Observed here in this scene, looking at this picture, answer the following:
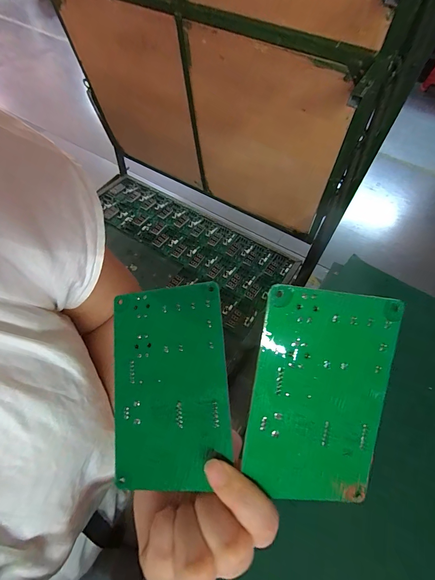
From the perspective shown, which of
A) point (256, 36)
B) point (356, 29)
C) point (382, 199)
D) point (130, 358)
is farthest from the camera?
point (382, 199)

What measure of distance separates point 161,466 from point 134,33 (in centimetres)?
91.2

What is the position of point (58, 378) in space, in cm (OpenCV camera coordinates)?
(-11.6, 6.4, 21.3)

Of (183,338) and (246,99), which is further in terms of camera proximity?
(246,99)

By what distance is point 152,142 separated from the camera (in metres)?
1.003

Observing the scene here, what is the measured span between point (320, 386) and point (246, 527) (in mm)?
83

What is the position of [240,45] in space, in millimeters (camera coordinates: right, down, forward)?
(45, -484, 576)

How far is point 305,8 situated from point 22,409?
701 millimetres

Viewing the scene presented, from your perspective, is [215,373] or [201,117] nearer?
[215,373]

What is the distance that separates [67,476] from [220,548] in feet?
0.410

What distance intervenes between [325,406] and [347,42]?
0.619m

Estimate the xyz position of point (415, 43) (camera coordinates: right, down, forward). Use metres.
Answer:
(0.342, -0.425, 0.503)

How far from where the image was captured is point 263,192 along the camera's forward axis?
2.906 ft

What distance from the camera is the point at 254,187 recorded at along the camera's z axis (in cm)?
88.8

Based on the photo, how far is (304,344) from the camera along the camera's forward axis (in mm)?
157

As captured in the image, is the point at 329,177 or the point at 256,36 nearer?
the point at 256,36

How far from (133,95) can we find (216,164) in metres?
0.318

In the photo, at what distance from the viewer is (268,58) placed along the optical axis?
56.5cm

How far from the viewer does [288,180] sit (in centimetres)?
79.7

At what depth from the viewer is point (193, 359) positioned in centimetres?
18.3

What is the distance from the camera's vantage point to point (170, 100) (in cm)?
81.4

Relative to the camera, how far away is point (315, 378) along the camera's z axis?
0.526ft

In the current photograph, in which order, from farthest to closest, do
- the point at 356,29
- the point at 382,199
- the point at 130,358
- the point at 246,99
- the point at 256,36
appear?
the point at 382,199
the point at 246,99
the point at 256,36
the point at 356,29
the point at 130,358
